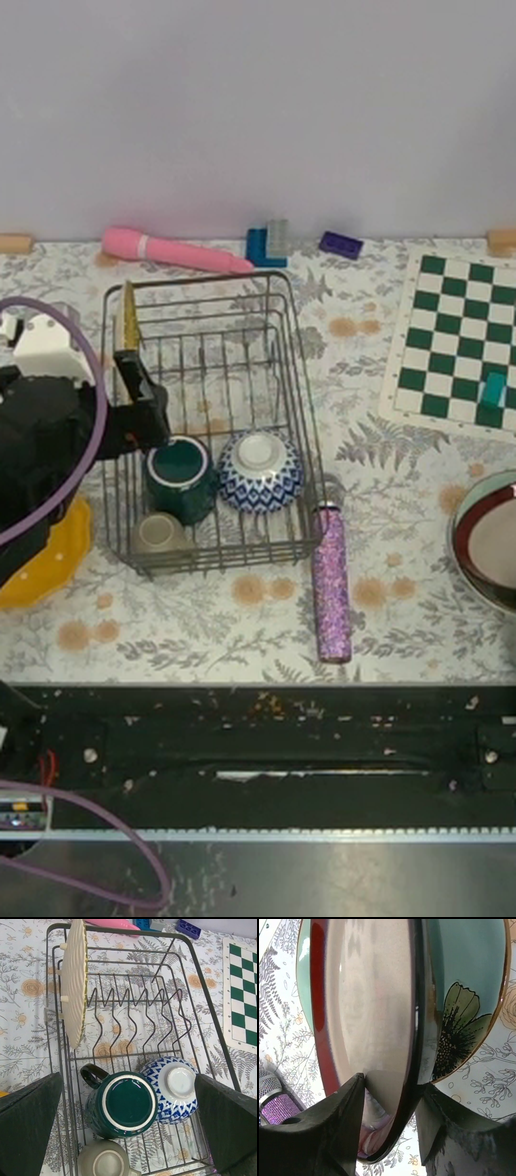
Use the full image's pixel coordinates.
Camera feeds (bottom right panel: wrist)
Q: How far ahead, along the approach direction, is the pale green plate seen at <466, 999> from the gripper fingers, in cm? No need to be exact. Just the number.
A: 4
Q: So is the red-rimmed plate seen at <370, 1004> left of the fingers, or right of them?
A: left
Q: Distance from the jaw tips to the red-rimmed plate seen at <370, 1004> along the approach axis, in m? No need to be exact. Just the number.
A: 0.03
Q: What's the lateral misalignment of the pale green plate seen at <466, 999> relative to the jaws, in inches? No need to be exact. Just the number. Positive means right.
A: 2
